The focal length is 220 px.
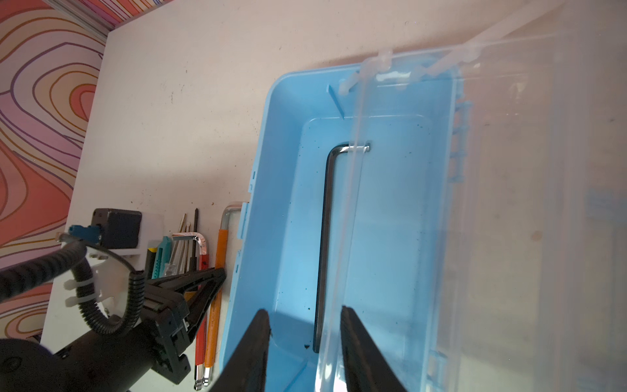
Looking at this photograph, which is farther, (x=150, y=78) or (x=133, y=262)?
(x=150, y=78)

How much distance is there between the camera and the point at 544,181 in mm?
171

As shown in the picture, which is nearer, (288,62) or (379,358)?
(379,358)

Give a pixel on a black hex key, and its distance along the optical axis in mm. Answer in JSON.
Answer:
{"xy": [325, 220], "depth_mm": 235}

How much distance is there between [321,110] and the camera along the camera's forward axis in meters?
0.244

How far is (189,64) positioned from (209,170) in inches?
8.07

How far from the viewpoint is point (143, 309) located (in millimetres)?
190

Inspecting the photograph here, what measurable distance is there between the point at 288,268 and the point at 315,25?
29.2 cm

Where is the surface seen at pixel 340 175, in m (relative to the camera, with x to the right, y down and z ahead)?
(0.042, -0.021, 0.239)

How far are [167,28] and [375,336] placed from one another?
605 mm

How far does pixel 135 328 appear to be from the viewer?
0.628 feet

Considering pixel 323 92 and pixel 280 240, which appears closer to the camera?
pixel 323 92

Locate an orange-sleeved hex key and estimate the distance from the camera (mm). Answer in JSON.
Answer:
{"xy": [221, 249], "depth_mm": 292}

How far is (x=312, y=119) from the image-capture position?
0.261 m

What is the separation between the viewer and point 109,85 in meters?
0.515

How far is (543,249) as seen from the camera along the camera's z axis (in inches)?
6.51

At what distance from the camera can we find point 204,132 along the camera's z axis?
34.8 centimetres

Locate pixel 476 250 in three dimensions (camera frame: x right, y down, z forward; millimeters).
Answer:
(146, 43, 182)

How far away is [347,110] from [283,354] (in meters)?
0.252
